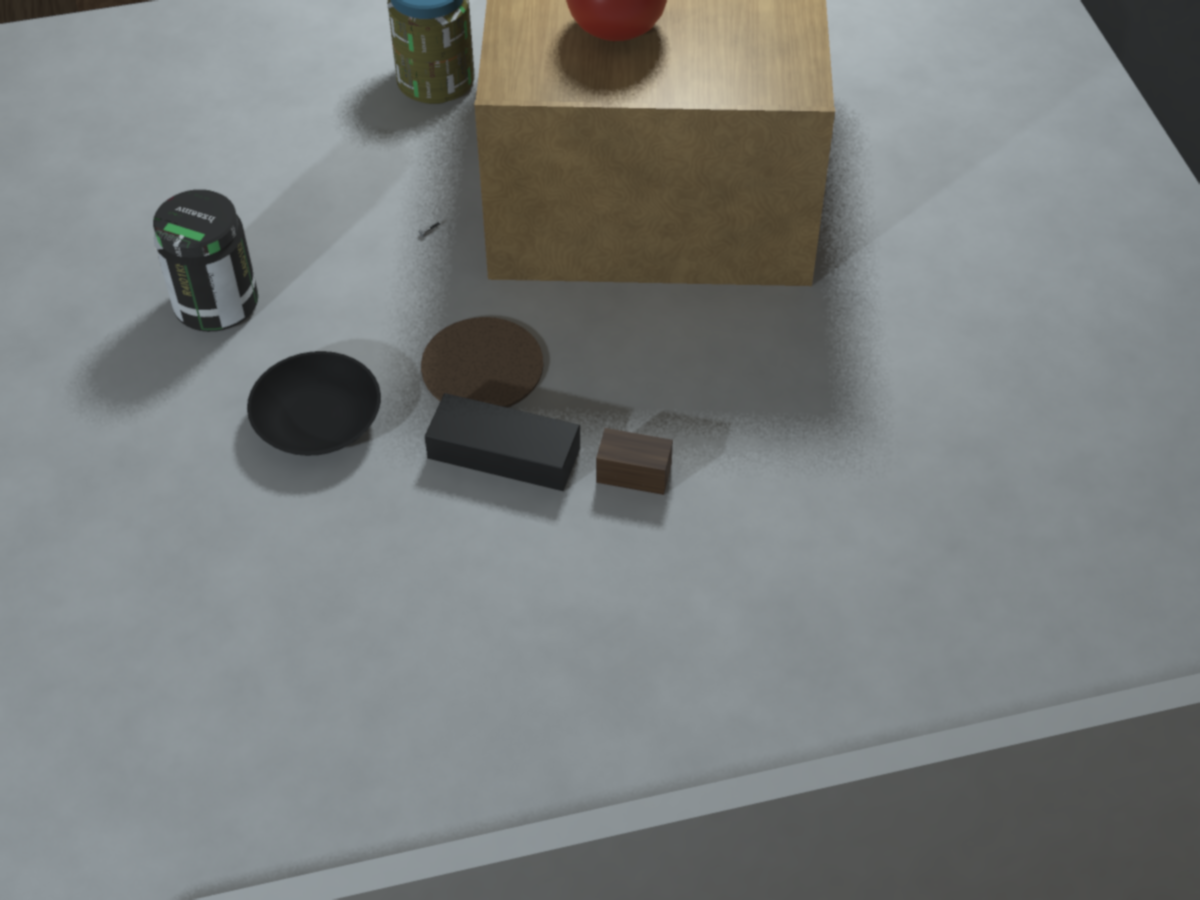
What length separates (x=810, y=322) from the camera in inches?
59.47

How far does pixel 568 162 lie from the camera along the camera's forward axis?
56.29 inches

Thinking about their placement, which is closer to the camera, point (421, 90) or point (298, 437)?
point (298, 437)

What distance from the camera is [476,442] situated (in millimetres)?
1392

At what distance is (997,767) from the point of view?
114.5cm

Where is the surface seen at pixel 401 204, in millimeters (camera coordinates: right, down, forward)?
(-180, -223, 1600)

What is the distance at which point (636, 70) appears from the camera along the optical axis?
1.410 metres

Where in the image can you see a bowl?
(314, 403)

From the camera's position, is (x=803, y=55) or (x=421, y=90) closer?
(x=803, y=55)

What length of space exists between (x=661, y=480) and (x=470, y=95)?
50.6cm

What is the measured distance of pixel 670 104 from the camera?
1.384m

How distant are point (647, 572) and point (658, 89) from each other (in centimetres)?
38.2

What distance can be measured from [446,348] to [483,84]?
0.226m

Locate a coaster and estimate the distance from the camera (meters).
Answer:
[483,361], 1.479 meters

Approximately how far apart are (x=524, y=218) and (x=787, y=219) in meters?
0.220

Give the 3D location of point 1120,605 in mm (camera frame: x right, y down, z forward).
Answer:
(394, 118, 1334)

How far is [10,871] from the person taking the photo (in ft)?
3.952

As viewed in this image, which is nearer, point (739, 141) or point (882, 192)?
point (739, 141)

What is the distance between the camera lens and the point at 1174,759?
1.206 meters
